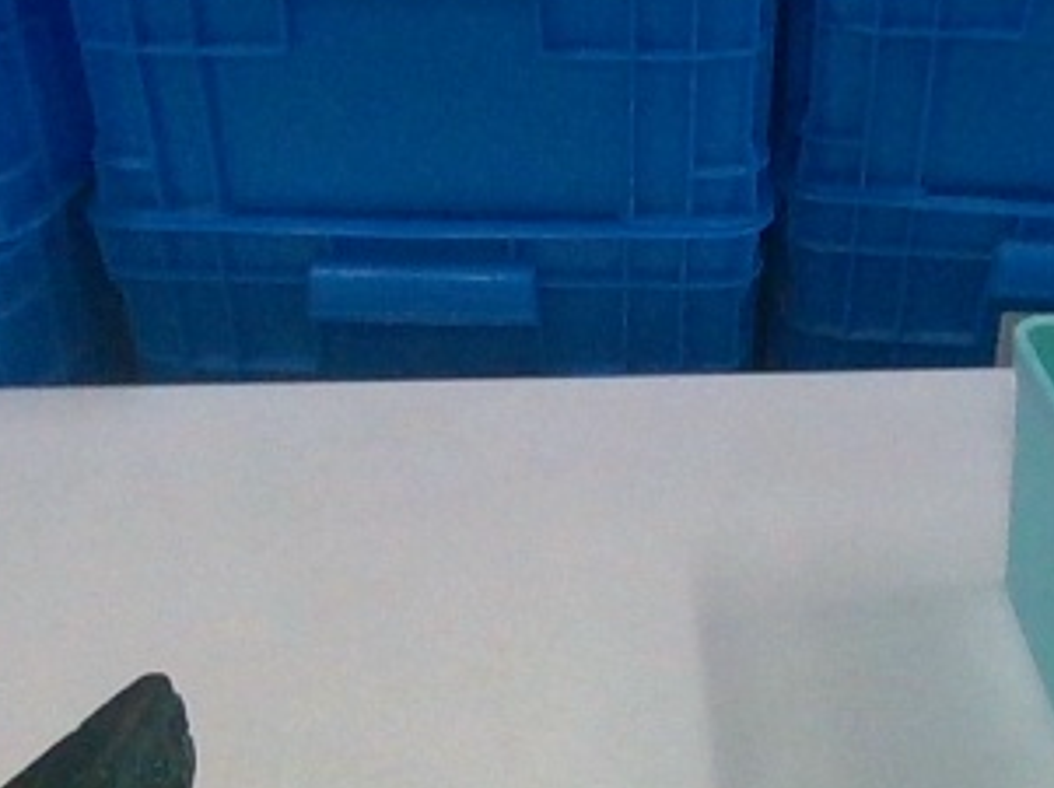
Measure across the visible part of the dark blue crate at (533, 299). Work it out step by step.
True size ≈ 28.9 cm
Edge pixels: (127, 299), (754, 299)
Size in the image = 754 - 127 = 627 px
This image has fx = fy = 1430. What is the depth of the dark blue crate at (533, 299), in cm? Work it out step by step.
Depth = focal length × true size / size in the image = 1430 × 28.9 / 627 = 65.9 cm
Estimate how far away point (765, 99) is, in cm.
63.2
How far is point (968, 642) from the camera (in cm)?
47.1
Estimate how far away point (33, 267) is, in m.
0.616
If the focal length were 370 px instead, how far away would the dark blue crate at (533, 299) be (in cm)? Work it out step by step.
Depth = focal length × true size / size in the image = 370 × 28.9 / 627 = 17.1 cm
